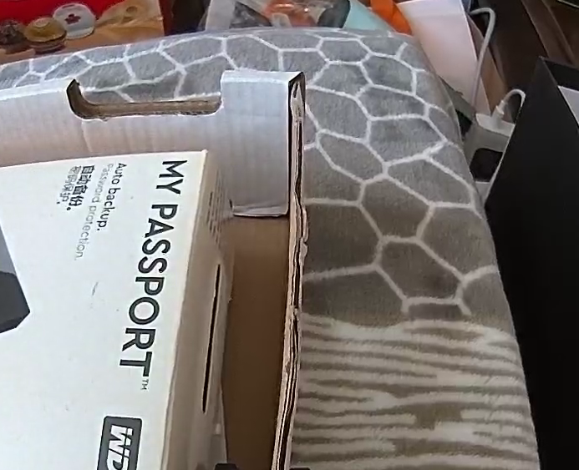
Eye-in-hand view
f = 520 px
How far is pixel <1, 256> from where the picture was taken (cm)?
It's about 12.5 centimeters away.

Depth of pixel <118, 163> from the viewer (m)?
Roughly 0.145 meters.

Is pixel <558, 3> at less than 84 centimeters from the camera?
Yes.

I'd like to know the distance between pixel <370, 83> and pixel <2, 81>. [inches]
Roughly 8.7 inches.

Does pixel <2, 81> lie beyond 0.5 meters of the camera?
No.

